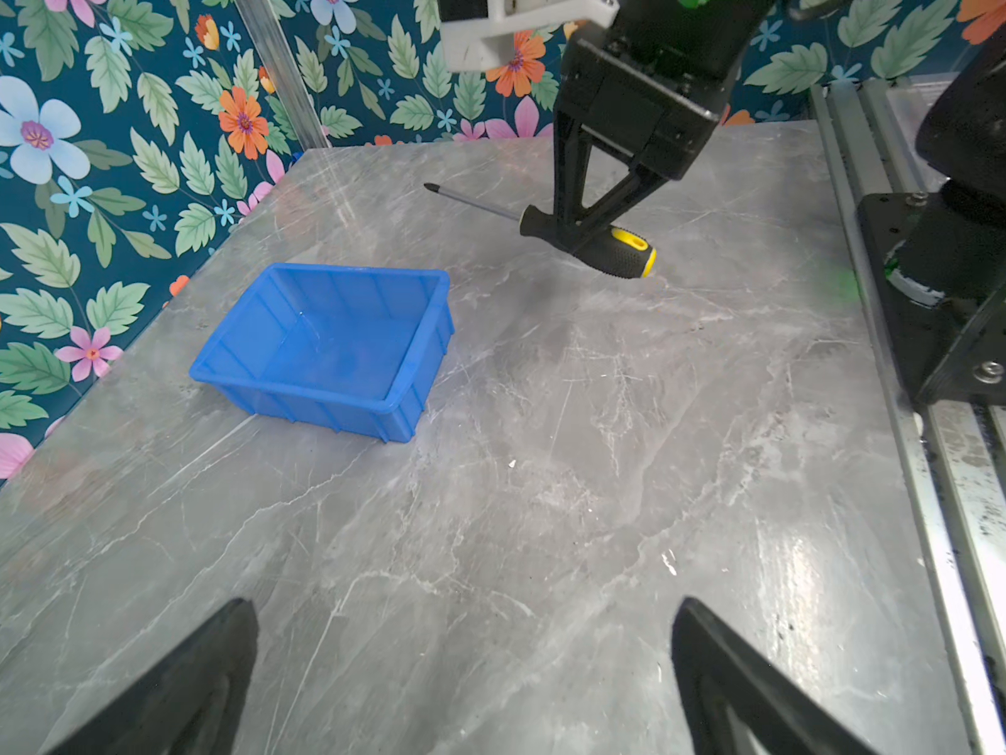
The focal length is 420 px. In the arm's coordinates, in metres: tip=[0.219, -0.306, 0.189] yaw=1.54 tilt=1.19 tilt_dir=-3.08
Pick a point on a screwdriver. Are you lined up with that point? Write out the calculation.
Screwdriver: at (618, 253)
Spot straight below the gripper: (546, 704)
Error right in the picture ~ 0.076 m
Error up in the picture ~ 0.183 m
Picture right, in the arm's axes = (cos(yaw), sin(yaw)) = (cos(1.54), sin(1.54)) = (0.031, 1.000)
Picture up, in the arm's axes = (-sin(yaw), cos(yaw)) = (-1.000, 0.031)
Move = error right * picture right + error up * picture up = 0.076 * (0.031, 1.000) + 0.183 * (-1.000, 0.031) = (-0.181, 0.082) m
New position = tip + move = (0.219, -0.306) + (-0.181, 0.082) = (0.038, -0.224) m
Distance to move = sqrt((-0.181)**2 + 0.082**2) = 0.199 m
Lined up (within 0.02 m)? 0.199 >= 0.02, so no
